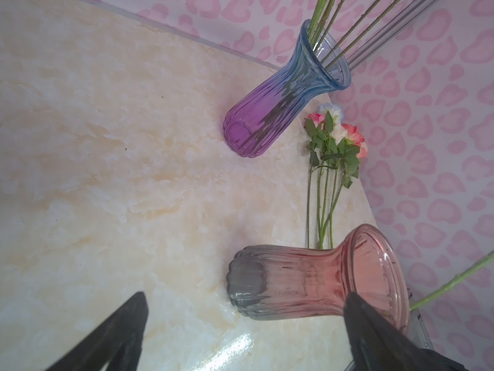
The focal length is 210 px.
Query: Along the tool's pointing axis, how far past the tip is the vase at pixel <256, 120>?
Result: ~316 mm.
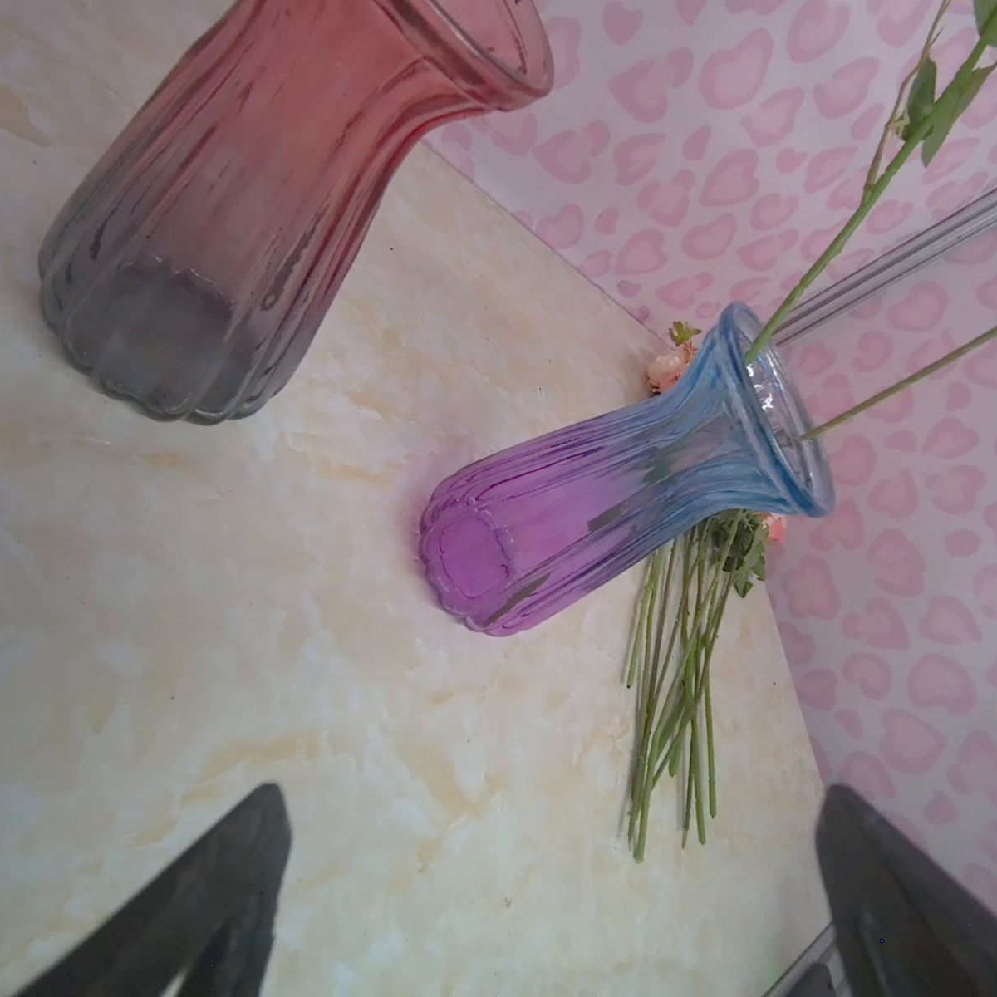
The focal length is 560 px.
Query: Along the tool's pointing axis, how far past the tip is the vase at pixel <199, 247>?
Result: ~157 mm.
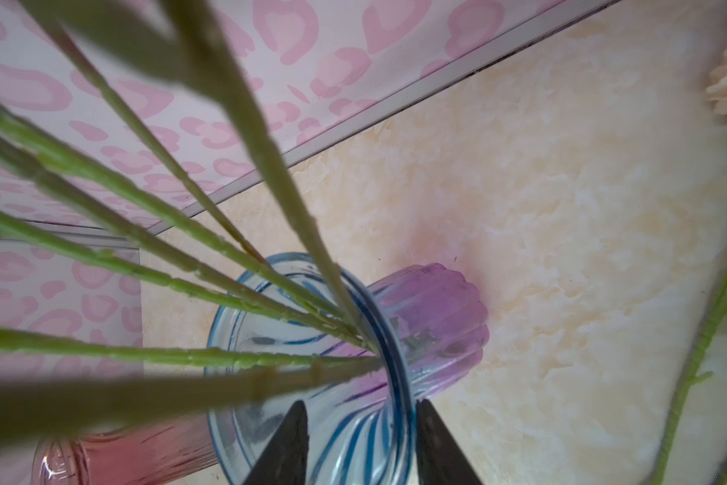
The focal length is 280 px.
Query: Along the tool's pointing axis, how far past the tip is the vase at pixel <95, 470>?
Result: ~76 mm.
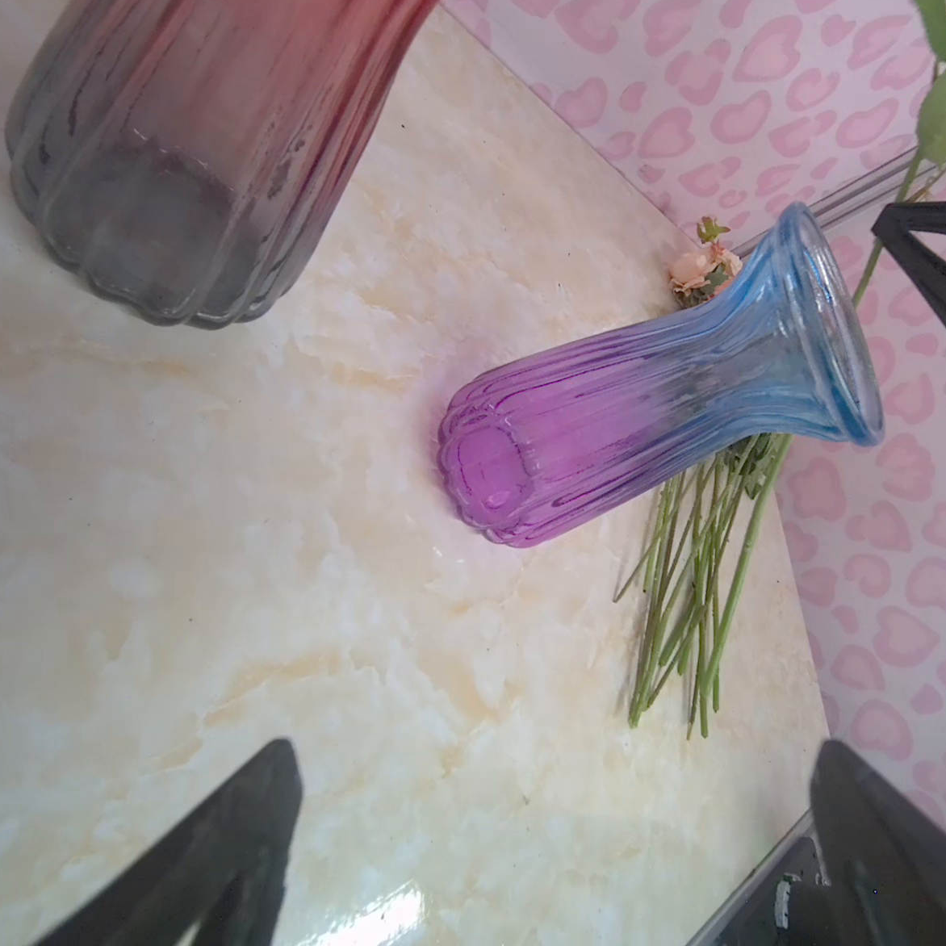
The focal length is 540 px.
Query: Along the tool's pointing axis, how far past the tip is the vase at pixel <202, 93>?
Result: ~128 mm.
